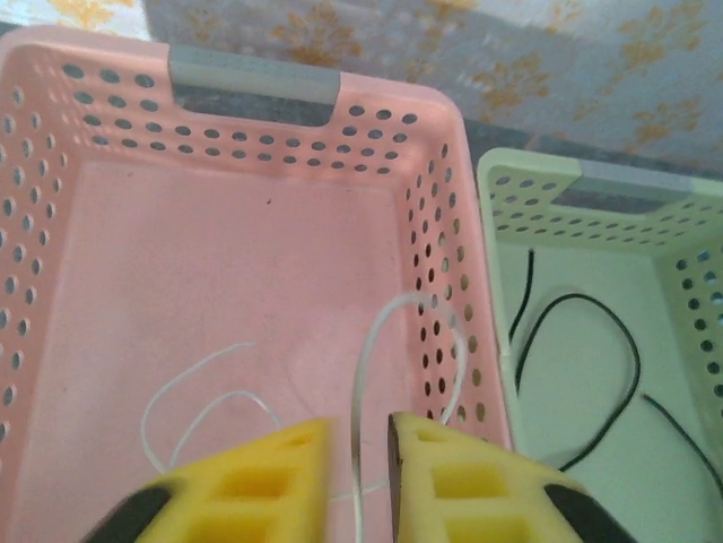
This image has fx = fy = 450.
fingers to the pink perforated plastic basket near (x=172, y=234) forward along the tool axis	16.4 cm
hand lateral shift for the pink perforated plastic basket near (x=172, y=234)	10.8 cm left
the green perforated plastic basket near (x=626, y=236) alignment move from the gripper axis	18.4 cm right and 4.0 cm down
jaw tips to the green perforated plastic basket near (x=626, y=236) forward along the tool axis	22.2 cm
